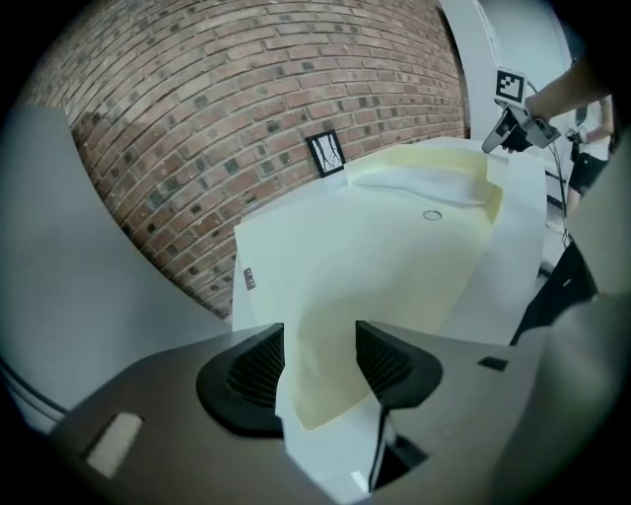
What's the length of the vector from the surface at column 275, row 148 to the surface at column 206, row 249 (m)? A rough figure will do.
about 0.44 m
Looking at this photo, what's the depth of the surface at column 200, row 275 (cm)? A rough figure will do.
about 53 cm
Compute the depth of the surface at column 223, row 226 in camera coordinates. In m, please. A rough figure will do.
about 0.48 m
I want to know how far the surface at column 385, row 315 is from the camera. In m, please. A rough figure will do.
about 0.11 m
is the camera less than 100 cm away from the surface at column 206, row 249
yes
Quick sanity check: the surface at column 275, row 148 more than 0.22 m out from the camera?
yes
